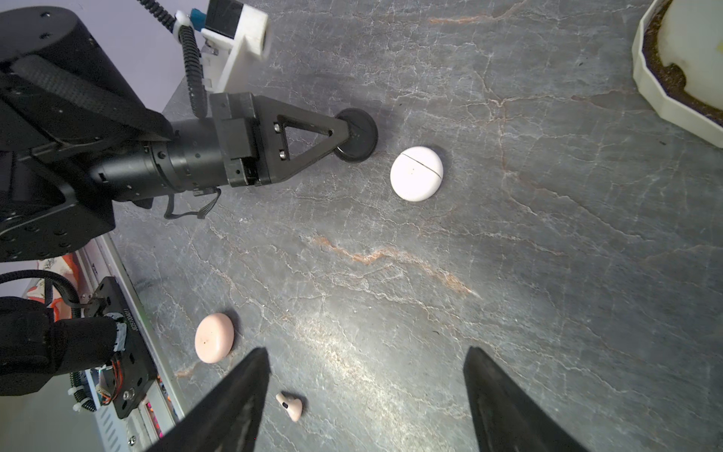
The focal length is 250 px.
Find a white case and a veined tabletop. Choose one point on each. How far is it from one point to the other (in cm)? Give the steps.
White case: at (416, 174), depth ≈ 23.3 cm
Veined tabletop: at (547, 274), depth ≈ 19.6 cm
Difference across the image ≈ 12.2 cm
Depth difference = 23.3 − 19.6 = 3.7 cm
Total distance = √(difference across the image² + depth difference²) = √(12.2² + 3.7²) = 12.7 cm
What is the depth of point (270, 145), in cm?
19.8
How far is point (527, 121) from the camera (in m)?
0.226
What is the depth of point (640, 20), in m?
0.199
